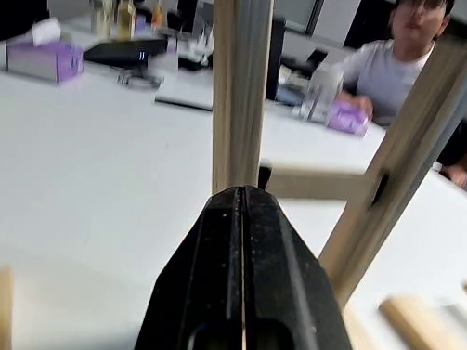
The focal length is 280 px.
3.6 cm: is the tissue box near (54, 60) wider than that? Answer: yes
